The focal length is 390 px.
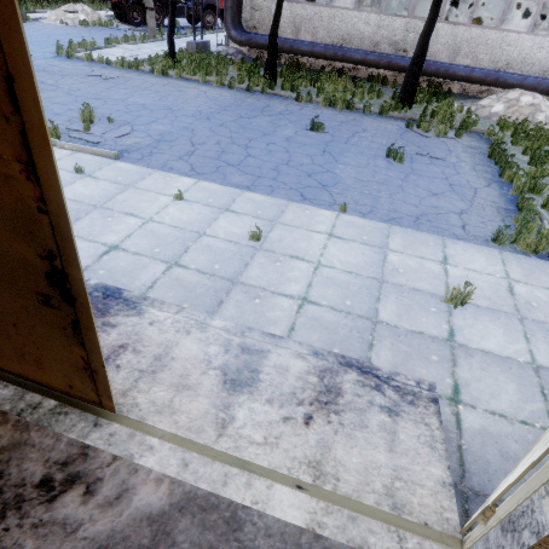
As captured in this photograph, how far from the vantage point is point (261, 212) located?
7406 mm

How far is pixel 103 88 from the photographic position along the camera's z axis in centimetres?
1358

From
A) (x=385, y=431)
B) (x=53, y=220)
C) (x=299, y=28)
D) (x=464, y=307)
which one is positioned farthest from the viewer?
(x=299, y=28)

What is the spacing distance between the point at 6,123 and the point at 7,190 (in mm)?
393

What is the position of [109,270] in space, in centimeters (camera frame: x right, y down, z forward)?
(-234, -5, 542)

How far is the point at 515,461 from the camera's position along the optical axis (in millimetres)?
3701

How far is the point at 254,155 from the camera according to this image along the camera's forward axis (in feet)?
32.4

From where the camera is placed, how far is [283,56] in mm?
22075

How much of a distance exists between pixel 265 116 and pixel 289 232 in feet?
24.6

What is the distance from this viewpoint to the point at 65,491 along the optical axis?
2.62 m

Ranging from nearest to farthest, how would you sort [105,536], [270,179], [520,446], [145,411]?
[105,536]
[145,411]
[520,446]
[270,179]

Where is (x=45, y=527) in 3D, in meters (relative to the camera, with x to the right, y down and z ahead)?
(-1.53, 1.69, 2.42)

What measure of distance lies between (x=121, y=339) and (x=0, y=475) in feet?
5.50

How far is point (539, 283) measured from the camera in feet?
21.1

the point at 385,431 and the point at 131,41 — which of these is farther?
the point at 131,41

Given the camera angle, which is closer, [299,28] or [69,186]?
[69,186]

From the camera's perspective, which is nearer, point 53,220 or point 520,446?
point 53,220

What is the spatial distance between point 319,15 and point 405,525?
23.4 meters

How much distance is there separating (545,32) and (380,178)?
28.9 m

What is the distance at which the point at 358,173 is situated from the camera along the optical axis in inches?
380

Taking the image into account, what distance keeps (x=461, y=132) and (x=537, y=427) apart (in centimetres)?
1159

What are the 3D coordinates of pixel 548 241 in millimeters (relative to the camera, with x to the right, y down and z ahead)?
(5134, -599, 7458)

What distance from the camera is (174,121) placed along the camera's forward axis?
11.4 meters
